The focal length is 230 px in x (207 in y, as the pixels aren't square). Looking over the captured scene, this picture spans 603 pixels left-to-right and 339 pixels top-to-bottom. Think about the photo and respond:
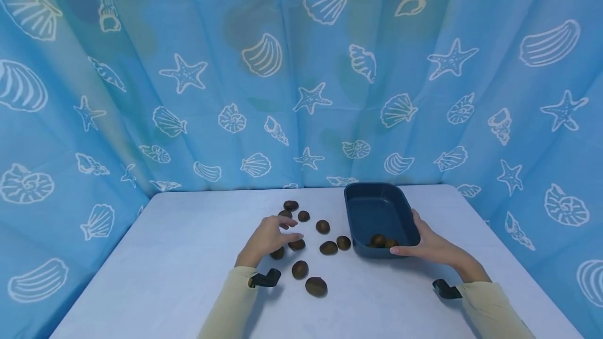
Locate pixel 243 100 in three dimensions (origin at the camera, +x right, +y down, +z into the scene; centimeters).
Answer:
(-13.5, -19.9, 60.2)

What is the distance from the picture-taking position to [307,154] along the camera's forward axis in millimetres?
705

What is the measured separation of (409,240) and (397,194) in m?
0.143

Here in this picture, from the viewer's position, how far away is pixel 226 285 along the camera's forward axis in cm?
42.4

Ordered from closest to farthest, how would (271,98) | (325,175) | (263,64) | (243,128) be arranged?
1. (263,64)
2. (271,98)
3. (243,128)
4. (325,175)

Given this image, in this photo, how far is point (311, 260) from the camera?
1.850 feet

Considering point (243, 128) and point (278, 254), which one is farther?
point (243, 128)

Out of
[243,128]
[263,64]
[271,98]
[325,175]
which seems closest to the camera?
[263,64]

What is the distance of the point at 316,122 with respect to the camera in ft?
2.096

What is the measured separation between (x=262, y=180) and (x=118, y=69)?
48.3 centimetres

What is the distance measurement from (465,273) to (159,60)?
79.1 cm

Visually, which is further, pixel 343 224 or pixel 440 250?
pixel 343 224

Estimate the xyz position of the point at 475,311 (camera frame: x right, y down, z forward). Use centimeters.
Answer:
(31.3, 27.5, 40.8)

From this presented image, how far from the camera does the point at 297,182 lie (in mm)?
774

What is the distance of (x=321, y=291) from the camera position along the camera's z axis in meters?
0.491

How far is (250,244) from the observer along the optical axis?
485 mm

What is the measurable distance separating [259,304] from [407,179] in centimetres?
58.7

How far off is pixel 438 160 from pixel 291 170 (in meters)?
0.456

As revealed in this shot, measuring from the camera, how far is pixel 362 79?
0.540m

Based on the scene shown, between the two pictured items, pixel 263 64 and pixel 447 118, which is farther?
pixel 447 118

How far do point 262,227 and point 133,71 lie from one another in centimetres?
49.2

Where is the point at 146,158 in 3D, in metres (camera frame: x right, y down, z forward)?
(-0.459, -0.040, 0.717)

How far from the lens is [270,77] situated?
0.546m
